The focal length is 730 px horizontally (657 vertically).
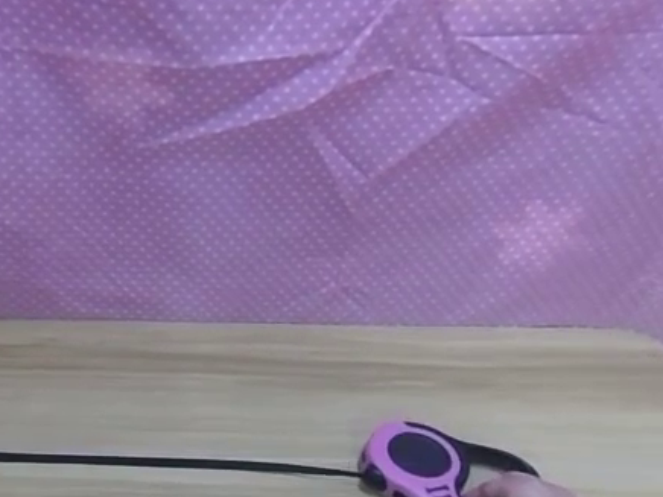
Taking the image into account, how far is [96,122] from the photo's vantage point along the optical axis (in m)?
0.59

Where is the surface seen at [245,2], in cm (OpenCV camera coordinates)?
(-6.3, -19.1, 54.4)

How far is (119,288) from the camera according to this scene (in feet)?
2.20

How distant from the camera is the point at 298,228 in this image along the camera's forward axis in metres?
0.68

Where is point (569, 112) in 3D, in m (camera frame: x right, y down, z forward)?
(0.179, -0.116, 0.683)

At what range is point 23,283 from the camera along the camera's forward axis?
0.64 metres

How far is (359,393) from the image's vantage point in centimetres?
66.6

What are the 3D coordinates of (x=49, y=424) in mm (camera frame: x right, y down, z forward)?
(-222, 156, 546)

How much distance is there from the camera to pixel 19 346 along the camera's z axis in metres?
0.64

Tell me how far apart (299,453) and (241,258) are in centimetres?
20.8

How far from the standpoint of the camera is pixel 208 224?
65.6cm

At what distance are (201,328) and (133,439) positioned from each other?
0.633 feet

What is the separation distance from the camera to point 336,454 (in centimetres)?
58.9

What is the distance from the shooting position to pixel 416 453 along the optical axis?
585 mm
